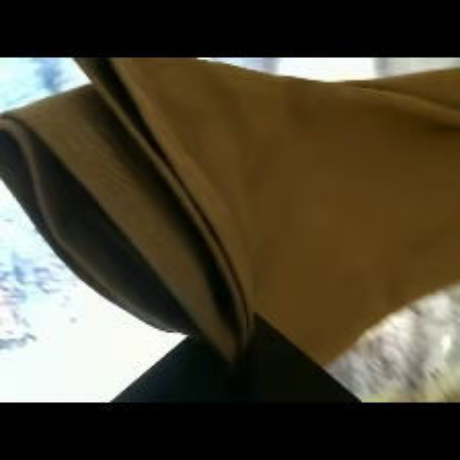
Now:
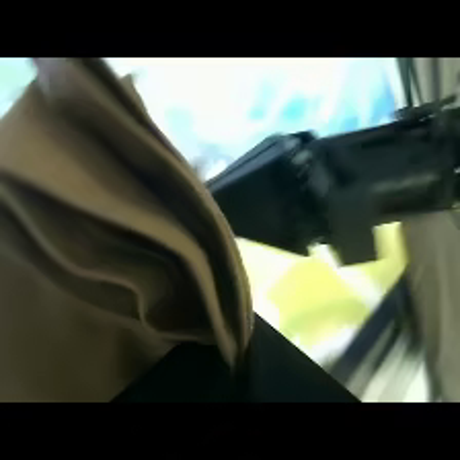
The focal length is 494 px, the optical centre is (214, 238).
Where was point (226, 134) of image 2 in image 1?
out of view
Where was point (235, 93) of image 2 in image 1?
out of view
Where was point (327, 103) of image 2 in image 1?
out of view
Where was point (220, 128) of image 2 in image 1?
out of view
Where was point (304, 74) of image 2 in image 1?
out of view
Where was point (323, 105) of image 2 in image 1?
out of view
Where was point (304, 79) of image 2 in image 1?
out of view
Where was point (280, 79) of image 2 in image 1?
out of view
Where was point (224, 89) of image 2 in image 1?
out of view
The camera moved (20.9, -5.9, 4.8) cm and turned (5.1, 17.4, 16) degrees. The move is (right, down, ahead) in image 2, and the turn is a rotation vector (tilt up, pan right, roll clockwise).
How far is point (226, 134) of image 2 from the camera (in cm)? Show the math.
Same point in image 1: out of view, so can't triangulate
Depth by eye ≈ 49.9 cm
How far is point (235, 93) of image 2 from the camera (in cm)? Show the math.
Same point in image 1: out of view, so can't triangulate
Depth by eye ≈ 52.3 cm
